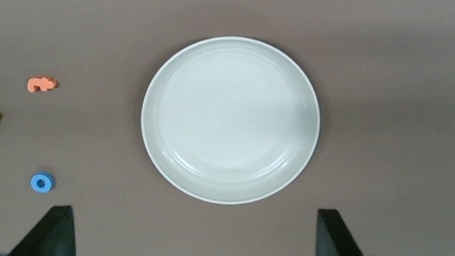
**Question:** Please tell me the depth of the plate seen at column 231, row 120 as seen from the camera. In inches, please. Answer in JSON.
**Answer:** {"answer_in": 18.8}

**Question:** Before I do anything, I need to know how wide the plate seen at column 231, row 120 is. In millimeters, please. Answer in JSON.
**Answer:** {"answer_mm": 199}

